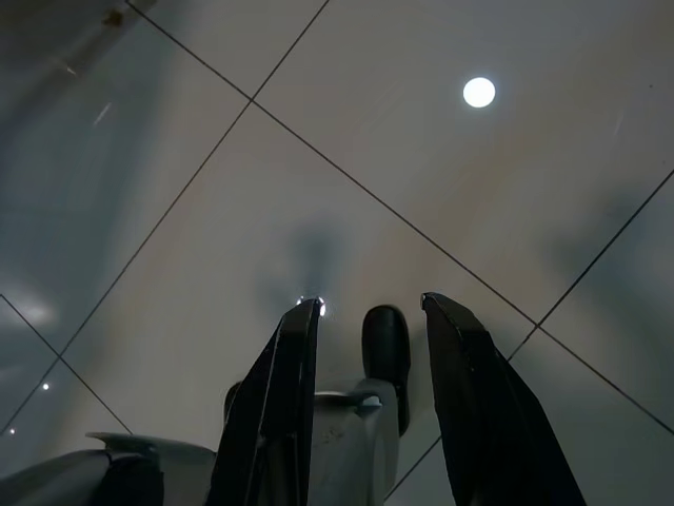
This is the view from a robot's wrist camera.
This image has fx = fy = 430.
The point at <402, 385> sits 25in from the camera.
The point at <91, 419> sits 30in from the camera.
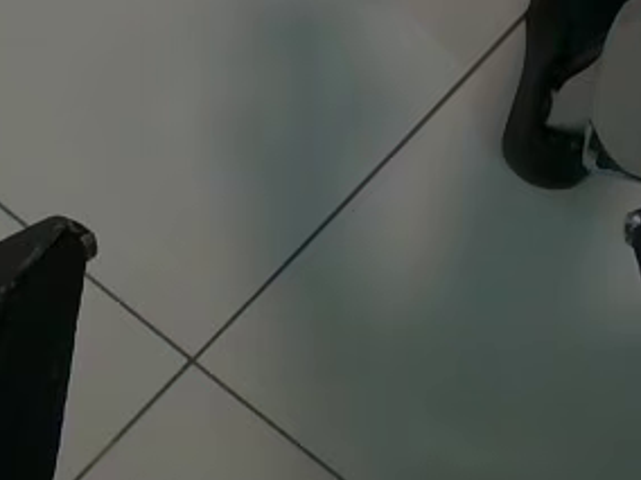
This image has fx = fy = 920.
The point at <323, 5> sits 23in from the camera.
The point at <301, 267> sits 26in from the camera.
